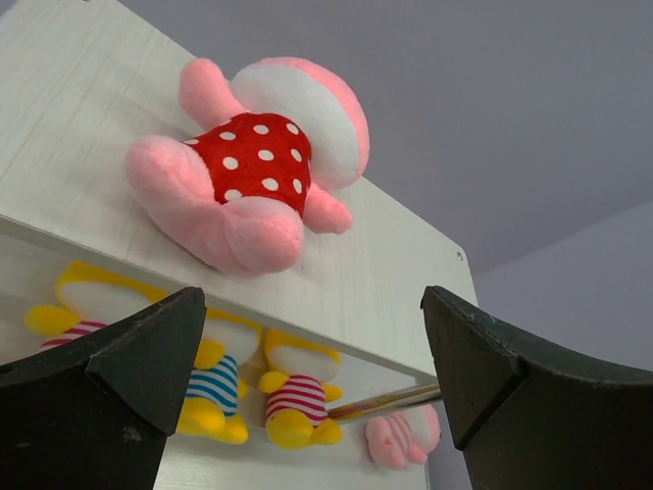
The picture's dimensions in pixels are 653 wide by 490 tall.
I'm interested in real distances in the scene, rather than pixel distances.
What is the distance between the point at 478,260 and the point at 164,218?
2.811 ft

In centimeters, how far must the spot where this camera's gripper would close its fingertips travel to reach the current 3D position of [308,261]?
15.6

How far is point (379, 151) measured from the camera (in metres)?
0.680

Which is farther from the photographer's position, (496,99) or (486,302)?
(486,302)

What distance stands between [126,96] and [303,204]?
0.448 ft

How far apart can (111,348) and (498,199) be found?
78.7 cm

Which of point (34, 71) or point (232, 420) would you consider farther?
point (232, 420)

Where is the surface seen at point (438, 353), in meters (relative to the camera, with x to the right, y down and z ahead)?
(0.036, 0.034, 0.133)

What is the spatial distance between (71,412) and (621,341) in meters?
0.856

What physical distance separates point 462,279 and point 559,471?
1.455 ft

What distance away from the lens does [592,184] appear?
2.404 feet

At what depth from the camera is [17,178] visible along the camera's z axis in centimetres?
18.6

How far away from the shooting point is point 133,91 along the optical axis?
0.844 feet

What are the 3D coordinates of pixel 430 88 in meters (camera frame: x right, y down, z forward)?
(0.148, -0.238, 0.583)

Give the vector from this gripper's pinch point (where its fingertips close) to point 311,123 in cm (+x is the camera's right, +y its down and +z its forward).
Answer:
(-0.5, -9.2, 8.8)

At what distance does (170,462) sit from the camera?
497 mm

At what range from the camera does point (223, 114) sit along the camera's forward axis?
23.3 cm

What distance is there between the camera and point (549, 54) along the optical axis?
543 millimetres

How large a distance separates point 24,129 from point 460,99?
556mm

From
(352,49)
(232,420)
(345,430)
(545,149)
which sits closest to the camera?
(232,420)

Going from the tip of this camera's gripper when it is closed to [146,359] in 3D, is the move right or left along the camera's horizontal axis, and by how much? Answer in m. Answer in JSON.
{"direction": "left", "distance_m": 0.041}

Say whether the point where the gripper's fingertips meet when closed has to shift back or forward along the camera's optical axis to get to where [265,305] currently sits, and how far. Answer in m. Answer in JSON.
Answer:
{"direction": "forward", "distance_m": 0.108}

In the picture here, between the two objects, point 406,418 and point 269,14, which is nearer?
point 269,14

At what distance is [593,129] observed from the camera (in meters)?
0.637

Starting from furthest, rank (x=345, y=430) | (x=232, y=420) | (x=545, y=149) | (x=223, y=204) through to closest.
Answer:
(x=345, y=430) → (x=545, y=149) → (x=232, y=420) → (x=223, y=204)

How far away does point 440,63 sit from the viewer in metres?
0.553

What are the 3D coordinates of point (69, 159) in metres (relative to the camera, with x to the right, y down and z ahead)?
(-0.136, -0.048, 0.208)
